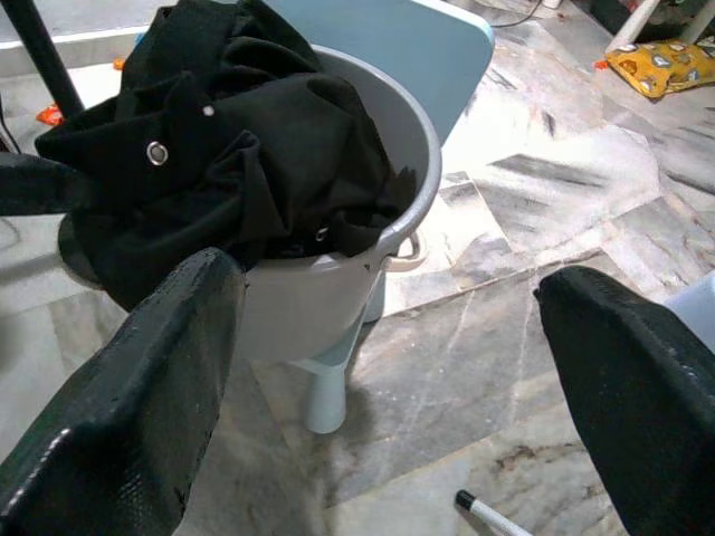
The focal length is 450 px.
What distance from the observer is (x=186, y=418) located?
0.071 metres

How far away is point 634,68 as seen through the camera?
1598 mm

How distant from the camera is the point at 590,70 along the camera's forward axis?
1.628 metres

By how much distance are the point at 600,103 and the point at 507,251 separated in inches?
31.14

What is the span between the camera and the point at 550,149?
1373 millimetres

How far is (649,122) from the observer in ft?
4.945

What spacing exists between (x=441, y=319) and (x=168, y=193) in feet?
2.667

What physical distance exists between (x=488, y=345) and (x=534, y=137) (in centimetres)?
74.4

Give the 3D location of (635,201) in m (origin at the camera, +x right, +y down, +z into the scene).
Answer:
(0.804, -0.189, 1.298)

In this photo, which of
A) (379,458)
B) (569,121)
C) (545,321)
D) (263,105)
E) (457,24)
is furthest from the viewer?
(569,121)

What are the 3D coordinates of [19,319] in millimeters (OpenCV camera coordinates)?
(-672, 105, 892)

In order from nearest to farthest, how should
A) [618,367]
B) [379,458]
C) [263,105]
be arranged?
[618,367] < [263,105] < [379,458]

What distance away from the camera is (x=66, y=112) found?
30.63 inches

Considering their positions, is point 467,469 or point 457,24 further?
point 467,469

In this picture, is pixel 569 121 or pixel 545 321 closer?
pixel 545 321

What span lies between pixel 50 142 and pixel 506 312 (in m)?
0.960

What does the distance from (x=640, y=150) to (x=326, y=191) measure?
145.9cm

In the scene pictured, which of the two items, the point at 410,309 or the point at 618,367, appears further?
the point at 410,309

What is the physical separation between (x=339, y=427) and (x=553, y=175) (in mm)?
951

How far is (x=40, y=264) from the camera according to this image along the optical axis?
958 mm

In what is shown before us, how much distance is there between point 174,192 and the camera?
285 millimetres

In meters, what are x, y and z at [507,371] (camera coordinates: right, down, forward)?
(0.323, 0.225, 0.969)

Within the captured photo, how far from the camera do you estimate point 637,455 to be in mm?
71
